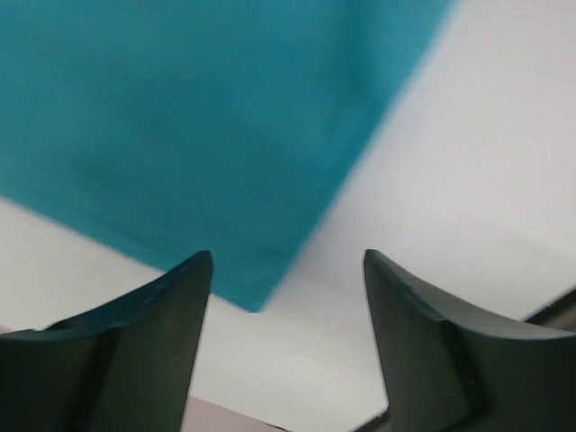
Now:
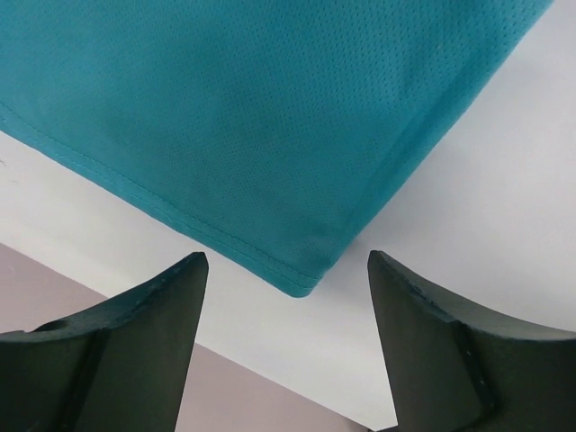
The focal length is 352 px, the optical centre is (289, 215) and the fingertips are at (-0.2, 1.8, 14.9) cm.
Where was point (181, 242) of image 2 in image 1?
[137, 270]
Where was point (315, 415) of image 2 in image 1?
out of view
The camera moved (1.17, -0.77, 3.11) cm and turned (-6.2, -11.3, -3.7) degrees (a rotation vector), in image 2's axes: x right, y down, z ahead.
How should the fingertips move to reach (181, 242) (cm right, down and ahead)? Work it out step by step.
Same point in image 1: (137, 270)
Lens distortion: small
Without the rotation = (137, 270) rotated by (6.2, 11.3, 3.7) degrees = (213, 222)
Disparity in x = 213 - 181 = 32 px
Pixels from centre = 213 - 289 = -76 px
Depth = (focal length * move right - pixels from centre * move ahead) / disparity = (352 * 1.17 - (-76) * 3.11) / 32 = (411.84 - (-236.36)) / 32 = 648.2 / 32 = 20.3 cm
Right of the camera = (x - centre x) * depth / focal length = (181 - 289) * 20.3 / 352 = -6.2 cm
Down from the camera = (y - centre y) * depth / focal length = (242 - 215) * 20.3 / 352 = 1.6 cm
From the fingertips = (right, down, depth) - fingertips = (-6.2, 1.6, 20.3) - (-0.2, 1.8, 14.9) = (-6.0, -0.2, 5.4) cm
Would the fingertips close on that exact spot? no
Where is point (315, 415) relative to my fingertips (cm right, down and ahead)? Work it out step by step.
Same point in image 1: out of view, so can't triangulate
Depth: about 33.2 cm
Right of the camera: about 2.5 cm
Down from the camera: about 19.1 cm
From the fingertips = (right, down, depth) - fingertips = (2.5, 19.1, 33.2) - (-0.2, 1.8, 14.9) = (2.7, 17.3, 18.3) cm
Would the fingertips close on that exact spot? no
